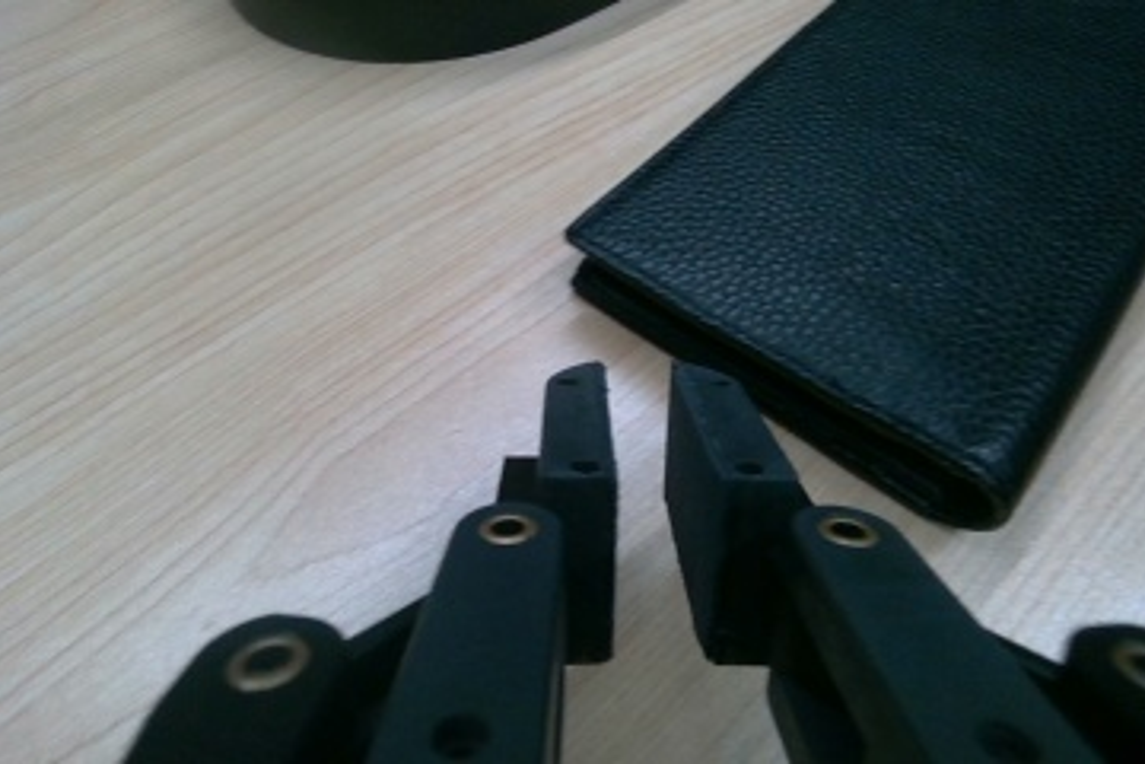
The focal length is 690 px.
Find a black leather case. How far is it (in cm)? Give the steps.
Position in the image: (879, 240)
Endpoints: (757, 74), (1133, 287)
Apparent size = √((1133 − 757)² + (287 − 74)²) = 432 px
Real size ≈ 9.4 cm
Distance = focal length × real size / apparent size = 690 × 9.4 / 432 = 15.0 cm
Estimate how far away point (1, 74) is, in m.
0.211
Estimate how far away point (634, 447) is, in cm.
13.5
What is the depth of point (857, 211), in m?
0.145
